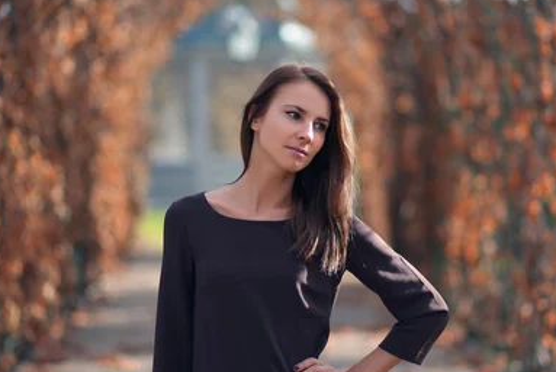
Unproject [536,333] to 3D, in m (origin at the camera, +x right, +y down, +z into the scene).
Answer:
(1.30, 0.74, 6.46)

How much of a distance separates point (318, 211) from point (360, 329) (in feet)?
21.5

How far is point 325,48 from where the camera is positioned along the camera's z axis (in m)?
15.0

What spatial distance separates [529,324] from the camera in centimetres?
660

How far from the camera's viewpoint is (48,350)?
26.8ft

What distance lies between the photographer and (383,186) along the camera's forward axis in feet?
37.8

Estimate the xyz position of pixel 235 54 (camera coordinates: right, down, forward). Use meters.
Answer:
(-0.89, -2.77, 27.12)

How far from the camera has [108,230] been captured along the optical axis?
11384 mm

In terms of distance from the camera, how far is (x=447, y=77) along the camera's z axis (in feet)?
28.1

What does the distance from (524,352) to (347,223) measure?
415cm

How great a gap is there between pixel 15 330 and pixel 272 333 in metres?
4.49

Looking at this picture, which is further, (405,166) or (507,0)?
(405,166)

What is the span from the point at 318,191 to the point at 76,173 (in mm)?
7024

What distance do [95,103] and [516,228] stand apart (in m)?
4.14

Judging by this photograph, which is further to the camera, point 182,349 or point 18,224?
point 18,224

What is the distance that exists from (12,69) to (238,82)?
2441cm

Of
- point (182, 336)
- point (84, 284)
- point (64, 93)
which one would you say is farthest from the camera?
point (84, 284)

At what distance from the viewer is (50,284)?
309 inches

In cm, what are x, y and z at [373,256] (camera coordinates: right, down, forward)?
(21, 16, 285)

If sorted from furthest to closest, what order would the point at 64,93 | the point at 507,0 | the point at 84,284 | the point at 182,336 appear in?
the point at 84,284 → the point at 64,93 → the point at 507,0 → the point at 182,336

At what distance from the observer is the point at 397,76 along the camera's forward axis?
406 inches

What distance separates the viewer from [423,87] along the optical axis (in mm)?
9580

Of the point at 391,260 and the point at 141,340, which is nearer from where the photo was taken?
the point at 391,260
